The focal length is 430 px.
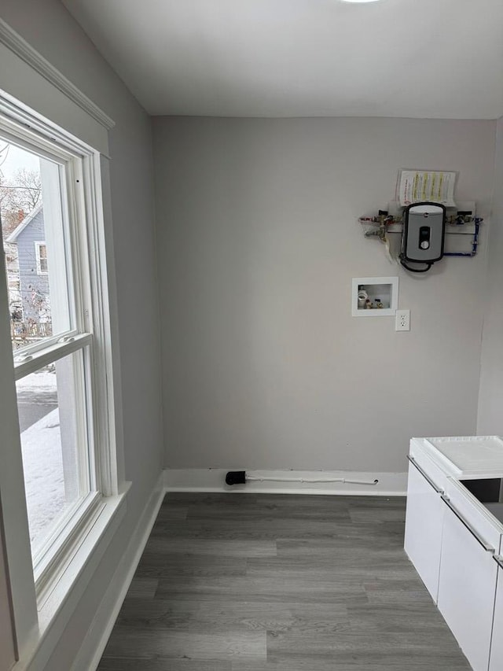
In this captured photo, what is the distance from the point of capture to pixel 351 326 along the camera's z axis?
272 centimetres

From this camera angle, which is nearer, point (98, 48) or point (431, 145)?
point (98, 48)

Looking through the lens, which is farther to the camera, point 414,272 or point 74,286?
point 414,272

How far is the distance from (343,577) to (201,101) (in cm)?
255

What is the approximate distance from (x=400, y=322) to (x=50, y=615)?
2286mm

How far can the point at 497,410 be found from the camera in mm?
2547

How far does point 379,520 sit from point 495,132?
2417mm

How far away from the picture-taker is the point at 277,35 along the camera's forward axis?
1610 millimetres

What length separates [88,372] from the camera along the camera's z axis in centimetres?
176

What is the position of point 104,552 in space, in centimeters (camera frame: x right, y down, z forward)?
(-58, 86, 169)

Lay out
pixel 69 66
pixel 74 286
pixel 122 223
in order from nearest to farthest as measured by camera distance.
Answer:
pixel 69 66 → pixel 74 286 → pixel 122 223

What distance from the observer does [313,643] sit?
1745 millimetres

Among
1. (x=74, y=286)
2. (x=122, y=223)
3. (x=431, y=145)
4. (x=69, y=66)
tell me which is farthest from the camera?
(x=431, y=145)

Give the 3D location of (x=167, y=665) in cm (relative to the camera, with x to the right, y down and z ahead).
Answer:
(-32, 126, 164)

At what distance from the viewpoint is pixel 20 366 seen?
1243 mm

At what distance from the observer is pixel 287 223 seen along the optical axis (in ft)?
8.65

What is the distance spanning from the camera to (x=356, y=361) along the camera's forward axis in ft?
9.03

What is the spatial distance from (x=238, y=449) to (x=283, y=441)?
304mm

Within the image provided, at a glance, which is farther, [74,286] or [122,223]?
[122,223]

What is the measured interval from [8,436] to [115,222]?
3.73 ft

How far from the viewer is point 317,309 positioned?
8.87 feet

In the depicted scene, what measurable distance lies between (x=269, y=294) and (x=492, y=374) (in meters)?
1.44

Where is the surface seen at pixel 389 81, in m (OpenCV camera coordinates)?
(0.65, -1.20, 2.02)
